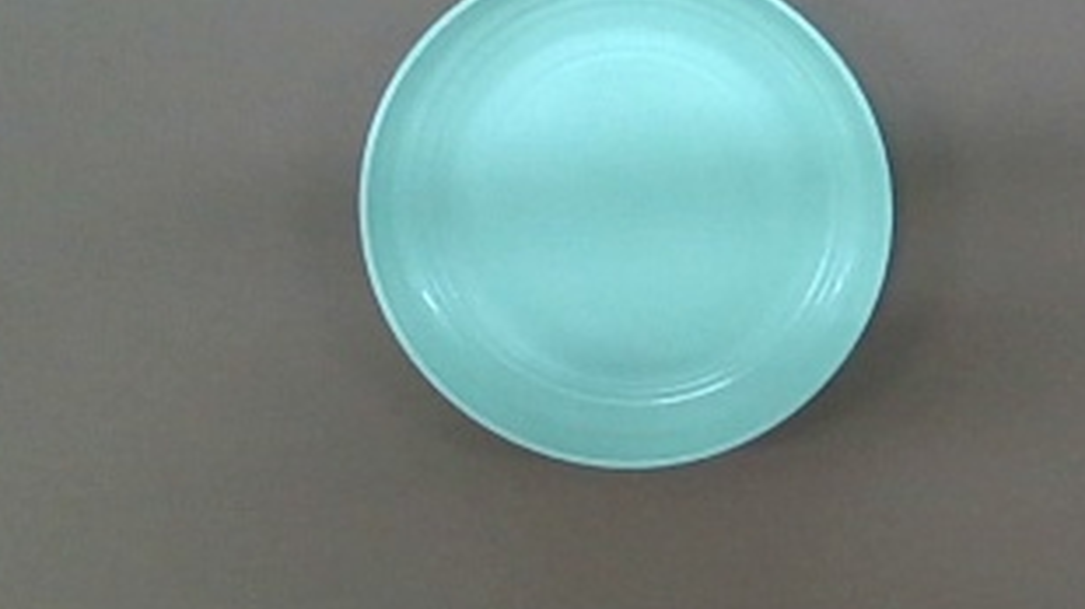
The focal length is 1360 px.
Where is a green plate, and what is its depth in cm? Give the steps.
Position in the image: (628, 204)
Edges: (440, 21), (811, 393)
Apparent size = sqrt((811 - 440)**2 + (393 - 21)**2) = 525 px
Actual size ~ 19.7 cm
Depth = focal length * actual size / apparent size = 1360 * 19.7 / 525 = 51.0 cm
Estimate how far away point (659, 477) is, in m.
0.550
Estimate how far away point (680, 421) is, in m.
0.528
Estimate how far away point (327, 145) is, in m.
0.527
